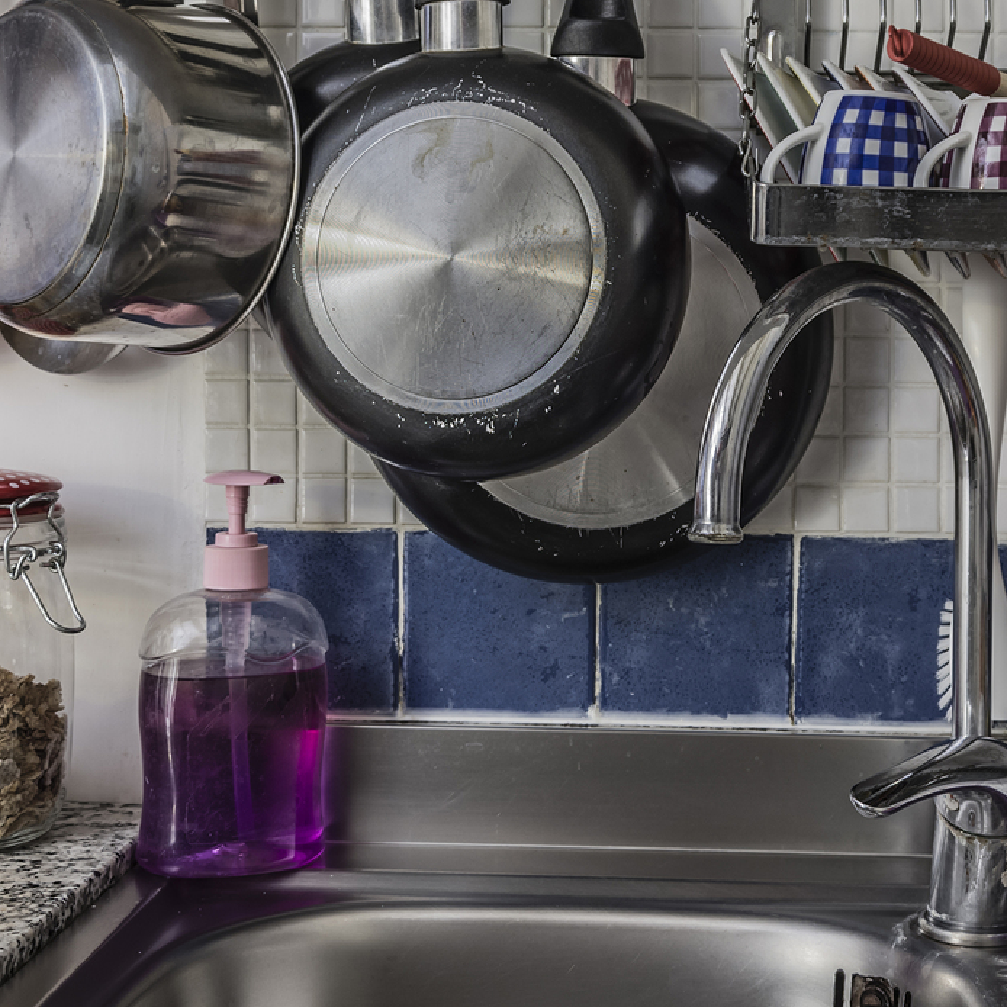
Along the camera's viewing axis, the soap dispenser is 94 cm out.
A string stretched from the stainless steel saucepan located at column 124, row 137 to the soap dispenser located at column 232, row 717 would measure 29 cm.
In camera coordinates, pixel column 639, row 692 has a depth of 99 cm.
